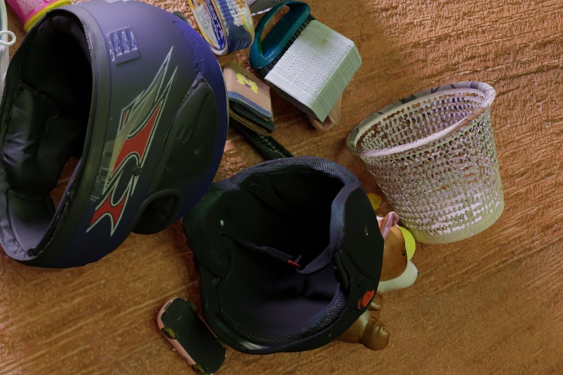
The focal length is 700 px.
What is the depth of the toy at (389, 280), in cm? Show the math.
Opposite edges: (396, 212), (354, 343)
Real span across the view ≈ 19.8 cm
Span in the image = √((396 − 354)² + (343 − 212)²) = 138 px
Depth = focal length × real span / span in the image = 700 × 19.8 / 138 = 100.4 cm
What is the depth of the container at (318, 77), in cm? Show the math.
Opposite edges: (344, 36), (292, 102)
Real span across the view ≈ 12.3 cm
Span in the image = √((344 − 292)² + (102 − 36)²) = 84 px
Depth = focal length × real span / span in the image = 700 × 12.3 / 84 = 102.5 cm
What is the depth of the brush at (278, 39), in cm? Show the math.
Opposite edges: (306, 3), (252, 68)
Real span across the view ≈ 12.9 cm
Span in the image = √((306 − 252)² + (68 − 3)²) = 85 px
Depth = focal length × real span / span in the image = 700 × 12.9 / 85 = 106.2 cm
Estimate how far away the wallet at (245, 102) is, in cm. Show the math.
Opposite edges: (222, 65), (271, 134)
Real span across the view ≈ 12.2 cm
Span in the image = √((271 − 222)² + (134 − 65)²) = 85 px
Depth = focal length × real span / span in the image = 700 × 12.2 / 85 = 100.5 cm
